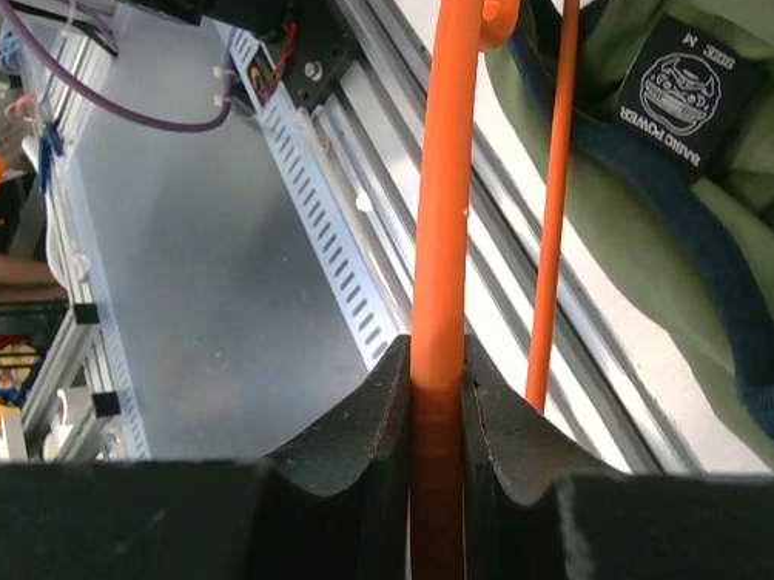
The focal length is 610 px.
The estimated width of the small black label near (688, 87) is 4.0 cm.
